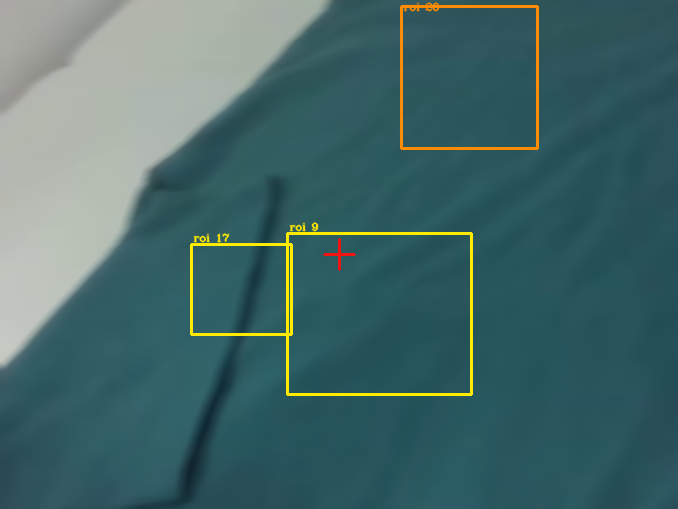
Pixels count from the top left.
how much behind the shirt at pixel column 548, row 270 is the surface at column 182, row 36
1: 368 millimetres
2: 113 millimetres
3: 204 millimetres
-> 1
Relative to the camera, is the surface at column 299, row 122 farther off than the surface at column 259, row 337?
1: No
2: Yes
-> 2
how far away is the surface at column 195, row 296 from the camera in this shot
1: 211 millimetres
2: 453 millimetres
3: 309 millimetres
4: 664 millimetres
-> 2
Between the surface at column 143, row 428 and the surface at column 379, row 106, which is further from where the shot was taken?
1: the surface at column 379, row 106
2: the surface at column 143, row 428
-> 1
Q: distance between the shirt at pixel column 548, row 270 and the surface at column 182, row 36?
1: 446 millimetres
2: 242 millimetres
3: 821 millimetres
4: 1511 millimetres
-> 1
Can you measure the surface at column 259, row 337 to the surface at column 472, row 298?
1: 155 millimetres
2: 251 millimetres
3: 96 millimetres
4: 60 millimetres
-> 3
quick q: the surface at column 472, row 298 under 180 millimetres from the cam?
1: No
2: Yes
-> 1
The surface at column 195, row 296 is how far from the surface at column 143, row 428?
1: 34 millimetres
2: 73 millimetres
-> 2
